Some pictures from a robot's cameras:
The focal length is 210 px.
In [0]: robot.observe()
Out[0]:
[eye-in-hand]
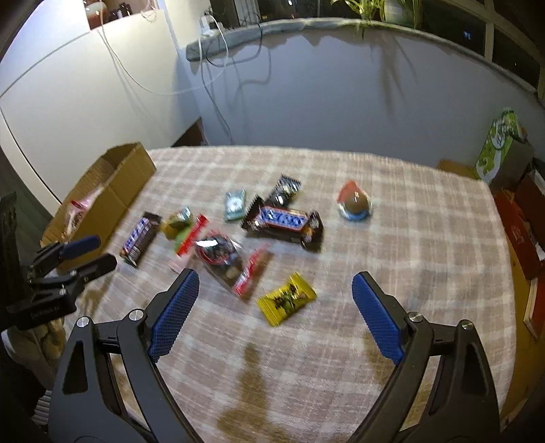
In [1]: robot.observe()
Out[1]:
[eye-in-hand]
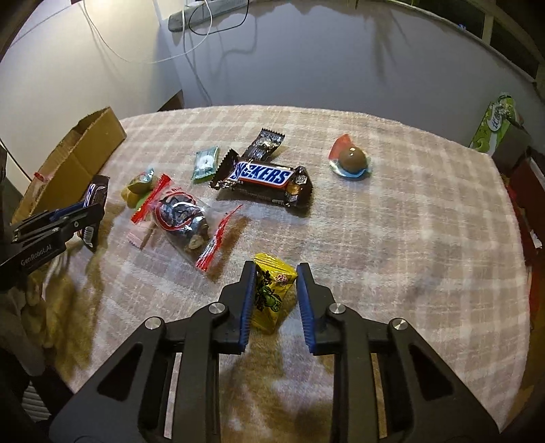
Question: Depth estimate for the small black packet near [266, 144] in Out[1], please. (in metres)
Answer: 0.195 meters

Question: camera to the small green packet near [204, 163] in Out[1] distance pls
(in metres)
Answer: 0.199 meters

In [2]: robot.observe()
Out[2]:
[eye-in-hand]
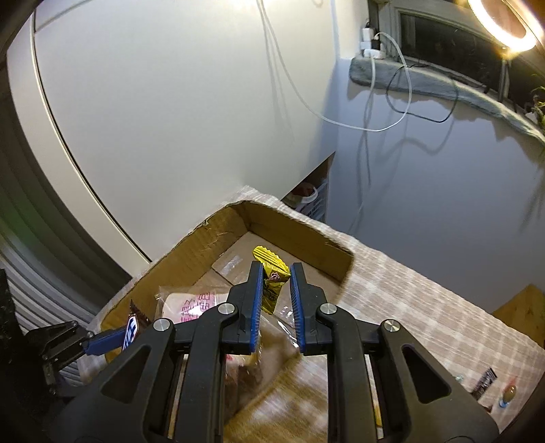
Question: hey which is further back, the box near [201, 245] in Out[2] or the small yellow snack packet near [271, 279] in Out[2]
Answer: the box

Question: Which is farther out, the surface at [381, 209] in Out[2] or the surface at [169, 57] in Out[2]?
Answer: the surface at [381, 209] in Out[2]

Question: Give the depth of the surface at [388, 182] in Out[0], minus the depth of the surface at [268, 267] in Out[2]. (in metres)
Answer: 0.121 meters

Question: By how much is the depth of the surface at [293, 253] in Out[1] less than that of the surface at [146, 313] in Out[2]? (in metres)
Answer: 0.059 meters

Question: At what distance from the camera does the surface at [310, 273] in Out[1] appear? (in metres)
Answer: 0.106 meters

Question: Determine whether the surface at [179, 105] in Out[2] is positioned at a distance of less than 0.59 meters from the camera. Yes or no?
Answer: yes

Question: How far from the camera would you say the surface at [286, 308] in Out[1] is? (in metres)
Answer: 0.124 meters

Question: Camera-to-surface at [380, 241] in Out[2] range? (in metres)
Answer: 0.782 meters

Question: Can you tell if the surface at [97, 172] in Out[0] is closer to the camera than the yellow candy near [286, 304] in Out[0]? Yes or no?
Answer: no

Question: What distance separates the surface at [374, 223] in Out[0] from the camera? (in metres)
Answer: 0.208 meters

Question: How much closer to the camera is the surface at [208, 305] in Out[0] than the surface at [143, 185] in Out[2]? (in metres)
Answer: 0.067 meters

